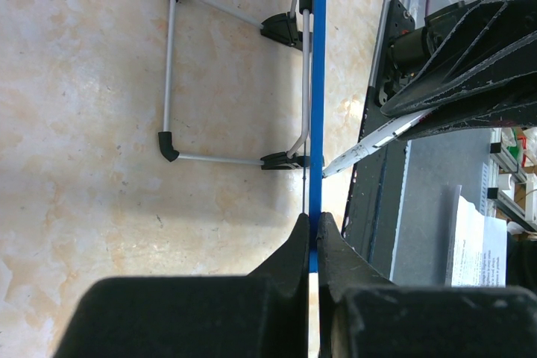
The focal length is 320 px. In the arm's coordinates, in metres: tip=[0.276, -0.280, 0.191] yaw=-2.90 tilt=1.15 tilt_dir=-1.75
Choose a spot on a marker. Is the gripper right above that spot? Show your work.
Marker: pixel (386, 133)
Going straight down, the gripper lands at: (180, 218)
Error right in the picture ≈ 0.051 m
Error up in the picture ≈ 0.049 m
Picture right, in the arm's axes = (cos(yaw), sin(yaw)) = (cos(-2.90), sin(-2.90)) = (-0.971, -0.239)
Picture up, in the arm's axes = (-sin(yaw), cos(yaw)) = (0.239, -0.971)
Move = error right × picture right + error up × picture up = 0.051 × (-0.971, -0.239) + 0.049 × (0.239, -0.971) = (-0.038, -0.060) m
Target = tip + move = (0.276, -0.280) + (-0.038, -0.060) = (0.238, -0.340) m
Length of the move = √((-0.038)² + (-0.060)²) = 0.071 m
Lined up (within 0.02 m)? 0.071 ≥ 0.02, so no
